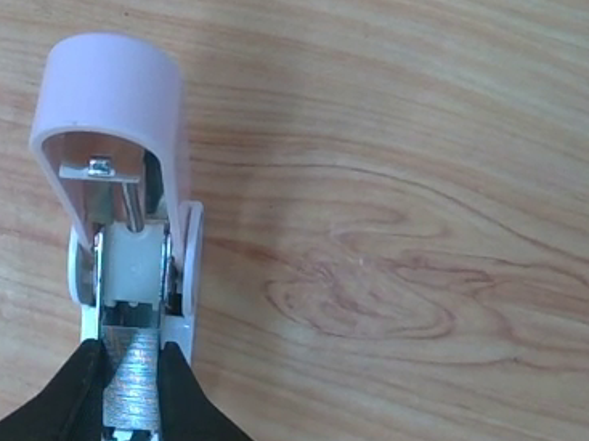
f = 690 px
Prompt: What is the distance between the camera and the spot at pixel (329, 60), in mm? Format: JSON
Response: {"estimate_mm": 165}

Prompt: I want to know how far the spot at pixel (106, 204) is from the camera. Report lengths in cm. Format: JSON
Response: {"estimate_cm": 12.8}

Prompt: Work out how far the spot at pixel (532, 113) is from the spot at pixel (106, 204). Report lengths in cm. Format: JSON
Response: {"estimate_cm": 10.0}

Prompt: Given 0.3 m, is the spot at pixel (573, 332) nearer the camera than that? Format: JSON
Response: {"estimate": true}

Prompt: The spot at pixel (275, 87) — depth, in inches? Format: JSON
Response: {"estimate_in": 6.5}

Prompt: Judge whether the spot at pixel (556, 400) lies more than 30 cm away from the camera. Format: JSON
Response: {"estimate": false}

